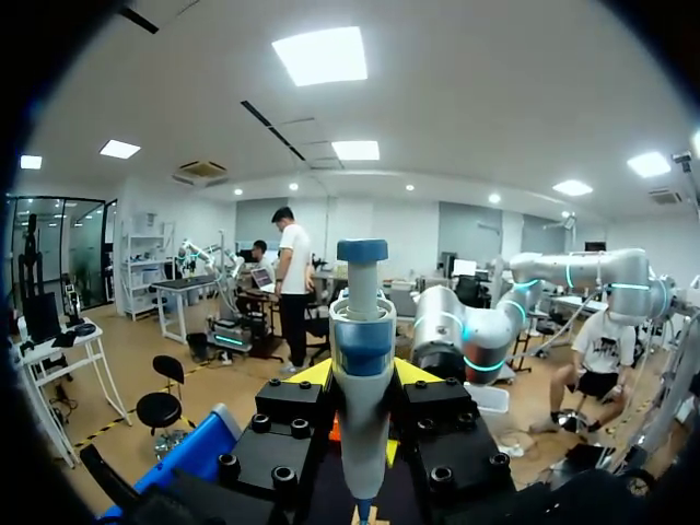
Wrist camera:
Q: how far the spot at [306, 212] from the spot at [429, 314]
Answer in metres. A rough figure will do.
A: ~5.5 meters
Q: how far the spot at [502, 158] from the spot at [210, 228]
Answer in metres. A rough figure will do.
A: ~6.2 meters
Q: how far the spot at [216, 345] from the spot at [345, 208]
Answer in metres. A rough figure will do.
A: ~4.0 meters
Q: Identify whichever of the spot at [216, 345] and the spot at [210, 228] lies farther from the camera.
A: the spot at [210, 228]
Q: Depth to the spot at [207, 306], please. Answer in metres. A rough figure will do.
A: ~4.0 meters
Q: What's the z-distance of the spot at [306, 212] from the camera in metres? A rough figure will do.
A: ~5.5 meters
